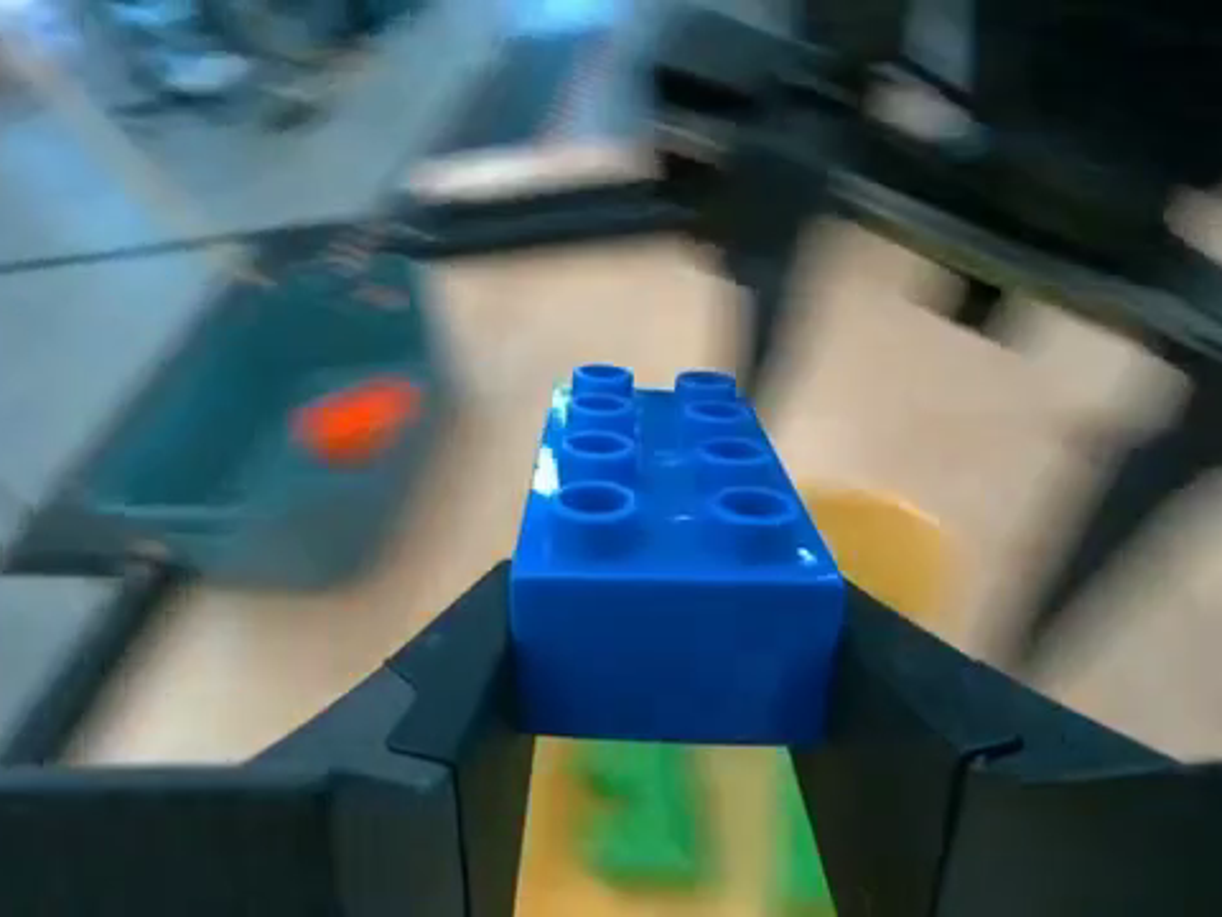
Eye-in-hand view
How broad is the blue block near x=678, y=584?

about 1.3 in

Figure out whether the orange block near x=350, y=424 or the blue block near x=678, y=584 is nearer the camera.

the blue block

